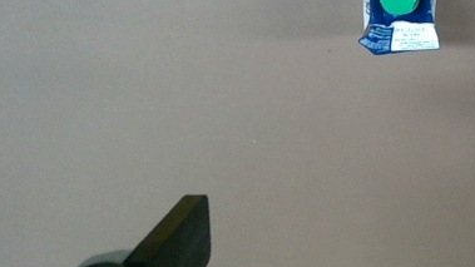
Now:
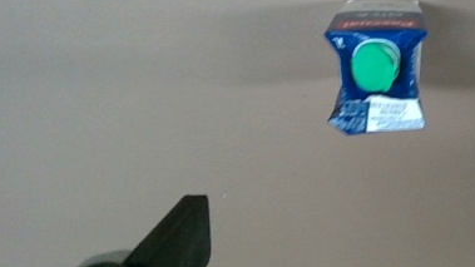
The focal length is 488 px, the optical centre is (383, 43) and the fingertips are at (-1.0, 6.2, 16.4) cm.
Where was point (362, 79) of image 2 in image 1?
[388, 5]
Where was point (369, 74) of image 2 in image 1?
[394, 1]
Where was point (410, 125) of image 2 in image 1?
[427, 46]
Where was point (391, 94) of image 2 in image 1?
[412, 20]
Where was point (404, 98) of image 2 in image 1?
[422, 23]
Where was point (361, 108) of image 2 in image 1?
[386, 32]
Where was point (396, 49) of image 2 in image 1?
out of view
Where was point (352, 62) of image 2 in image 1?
out of view
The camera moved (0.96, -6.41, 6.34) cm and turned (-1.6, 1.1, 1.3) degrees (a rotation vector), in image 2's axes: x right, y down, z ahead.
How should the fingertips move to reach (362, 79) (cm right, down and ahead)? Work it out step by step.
Same point in image 1: (388, 5)
Lens distortion: small
Without the rotation = (388, 5) rotated by (1.6, -1.1, -1.3) degrees = (378, -9)
Disparity in y = -9 - 79 = -88 px
Pixels from centre = -9 - 43 = -52 px
Depth = (focal length × move down - pixels from centre × move ahead) / disparity = (488 × (-6.41) - (-52) × 6.34) / (-88) = (-3128.08 - (-329.68)) / (-88) = -2798.4 / (-88) = 31.8 cm
Right of the camera = (x - centre x) × depth / focal length = (362 - 383) × 31.8 / 488 = -1.4 cm
Down from the camera = (y - centre y) × depth / focal length = (79 - 43) × 31.8 / 488 = 2.3 cm
From the fingertips = (right, down, depth) - fingertips = (-1.4, 2.3, 31.8) - (-1.0, 6.2, 16.4) = (-0.4, -3.9, 15.4) cm
Would the fingertips close on that exact spot? no
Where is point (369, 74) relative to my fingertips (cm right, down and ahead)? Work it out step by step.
Same point in image 1: (394, 1)
Lens distortion: small
Without the rotation = (394, 1) rotated by (1.6, -1.1, -1.3) degrees = (384, -13)
Disparity in y = -13 - 74 = -87 px
Pixels from centre = -13 - 43 = -56 px
Depth = (focal length × move down - pixels from centre × move ahead) / disparity = (488 × (-6.41) - (-56) × 6.34) / (-87) = (-3128.08 - (-355.04)) / (-87) = -2773.04 / (-87) = 31.9 cm
Right of the camera = (x - centre x) × depth / focal length = (369 - 383) × 31.9 / 488 = -0.9 cm
Down from the camera = (y - centre y) × depth / focal length = (74 - 43) × 31.9 / 488 = 2.0 cm
From the fingertips = (right, down, depth) - fingertips = (-0.9, 2.0, 31.9) - (-1.0, 6.2, 16.4) = (0.1, -4.2, 15.5) cm
Would the fingertips close on that exact spot? no
